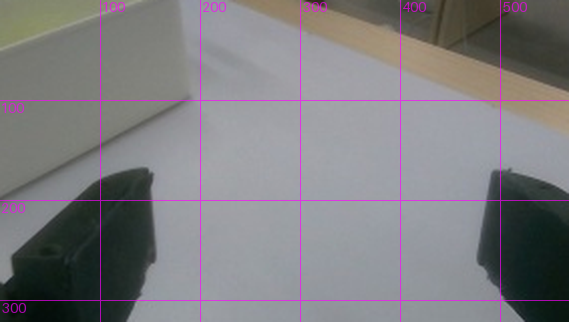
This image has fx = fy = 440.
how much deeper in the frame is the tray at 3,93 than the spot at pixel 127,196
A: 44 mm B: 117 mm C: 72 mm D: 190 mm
D
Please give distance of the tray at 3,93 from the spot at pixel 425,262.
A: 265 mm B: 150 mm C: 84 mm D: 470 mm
A
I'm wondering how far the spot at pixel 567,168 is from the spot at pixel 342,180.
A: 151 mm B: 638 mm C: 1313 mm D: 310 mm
A
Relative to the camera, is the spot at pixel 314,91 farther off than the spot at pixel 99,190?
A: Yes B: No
A
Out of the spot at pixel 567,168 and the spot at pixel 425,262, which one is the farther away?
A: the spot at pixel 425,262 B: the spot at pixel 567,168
B
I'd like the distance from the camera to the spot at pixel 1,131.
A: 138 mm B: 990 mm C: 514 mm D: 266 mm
D
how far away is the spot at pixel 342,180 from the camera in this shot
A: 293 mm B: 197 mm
A
